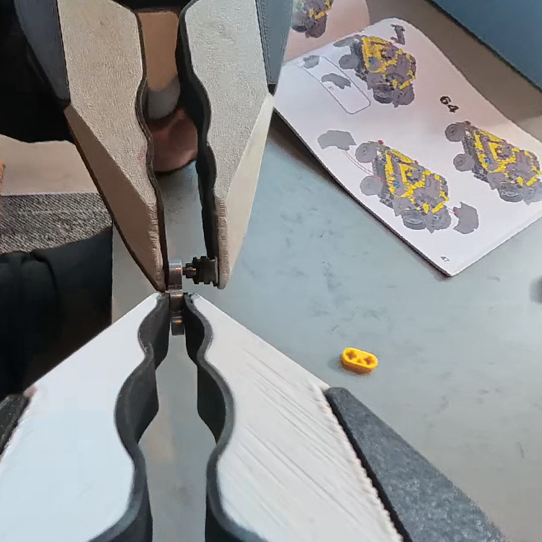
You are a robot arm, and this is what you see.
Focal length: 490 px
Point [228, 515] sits 3 in from the camera.
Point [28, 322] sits 12 in from the camera.
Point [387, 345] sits 9 in from the camera.
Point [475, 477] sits 8 in from the camera.
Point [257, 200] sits 11 in from the camera.
